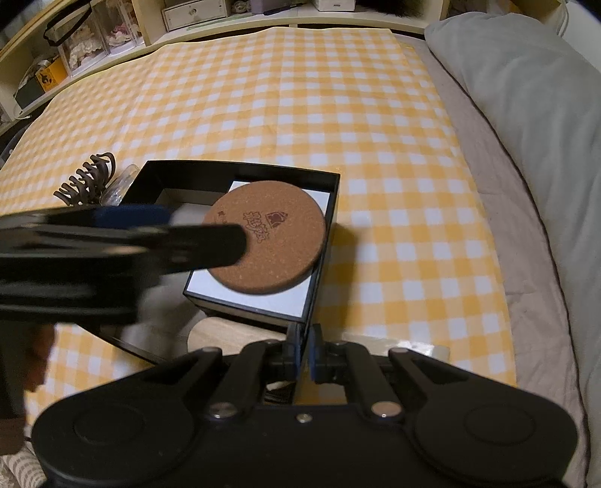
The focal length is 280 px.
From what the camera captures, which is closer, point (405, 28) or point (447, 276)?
point (447, 276)

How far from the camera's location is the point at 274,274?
18.5cm

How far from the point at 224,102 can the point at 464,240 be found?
36.7 centimetres

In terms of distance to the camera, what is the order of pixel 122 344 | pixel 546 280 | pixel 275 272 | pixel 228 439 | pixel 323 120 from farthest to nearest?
1. pixel 323 120
2. pixel 546 280
3. pixel 122 344
4. pixel 275 272
5. pixel 228 439

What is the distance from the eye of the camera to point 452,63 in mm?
355

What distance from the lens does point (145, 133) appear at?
342 mm

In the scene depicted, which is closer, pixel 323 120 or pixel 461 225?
pixel 461 225

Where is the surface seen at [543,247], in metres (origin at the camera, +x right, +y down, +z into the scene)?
(0.292, -0.014, 0.252)

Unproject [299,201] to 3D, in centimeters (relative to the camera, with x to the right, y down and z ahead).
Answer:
(-0.5, -4.4, 21.1)

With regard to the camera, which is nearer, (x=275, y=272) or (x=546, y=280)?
(x=275, y=272)

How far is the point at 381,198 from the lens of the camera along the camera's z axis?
0.275 metres

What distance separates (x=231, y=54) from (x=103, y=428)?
0.570 metres

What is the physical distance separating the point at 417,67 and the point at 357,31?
6.50 inches

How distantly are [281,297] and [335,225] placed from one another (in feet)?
0.350

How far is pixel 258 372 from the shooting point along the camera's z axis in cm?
7.5

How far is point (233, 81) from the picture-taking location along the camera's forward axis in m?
0.373

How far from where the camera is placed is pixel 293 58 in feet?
1.275

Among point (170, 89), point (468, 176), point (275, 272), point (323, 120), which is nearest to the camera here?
point (275, 272)

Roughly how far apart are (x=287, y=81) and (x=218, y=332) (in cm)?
36.5

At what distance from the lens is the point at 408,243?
25.4cm

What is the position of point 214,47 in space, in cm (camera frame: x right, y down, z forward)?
(-19.0, -43.7, 42.9)

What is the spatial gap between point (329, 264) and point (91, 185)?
1.010 ft

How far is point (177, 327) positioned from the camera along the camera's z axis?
0.225 meters
